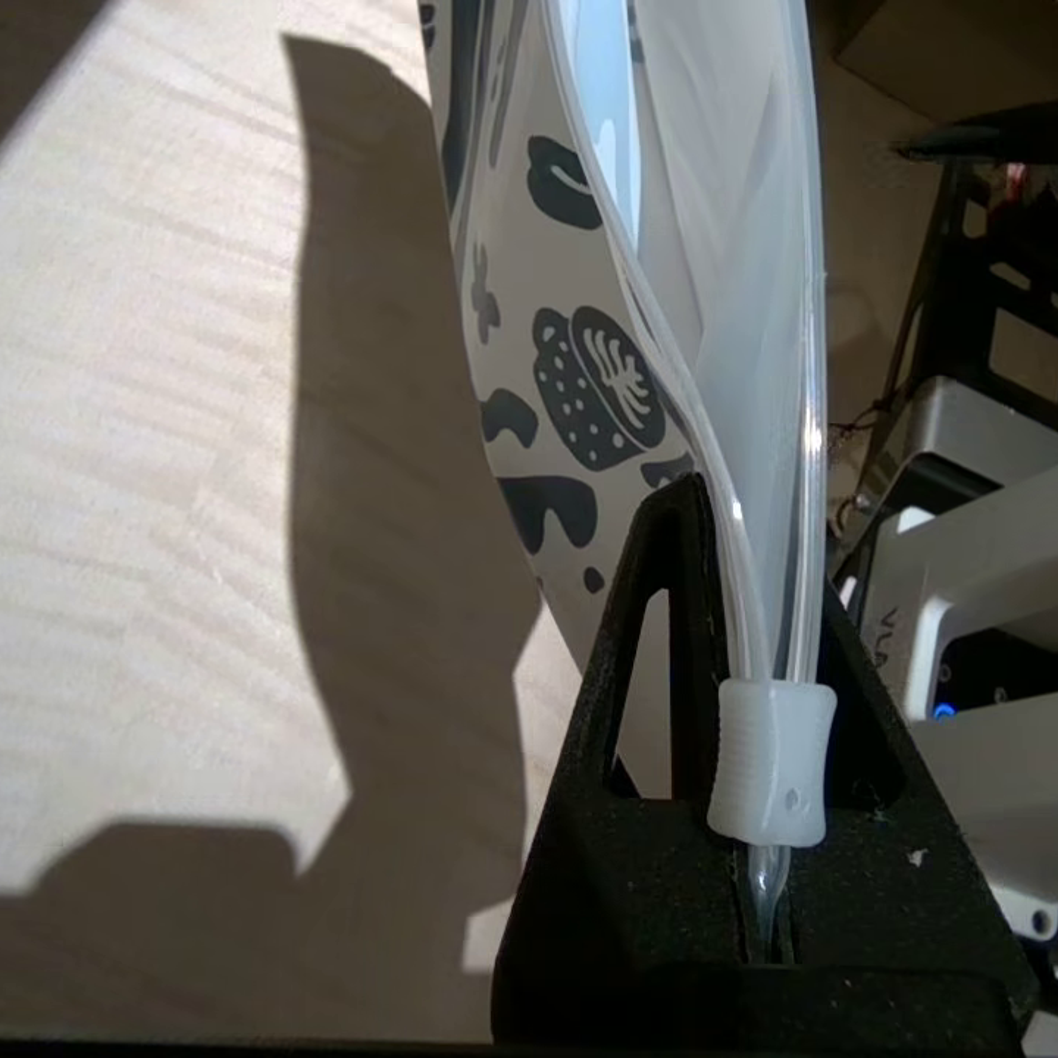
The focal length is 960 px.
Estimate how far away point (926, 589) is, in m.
0.460
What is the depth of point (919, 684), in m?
0.444
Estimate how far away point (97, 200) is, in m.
0.241
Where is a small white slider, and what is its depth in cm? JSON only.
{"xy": [772, 766], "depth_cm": 8.0}
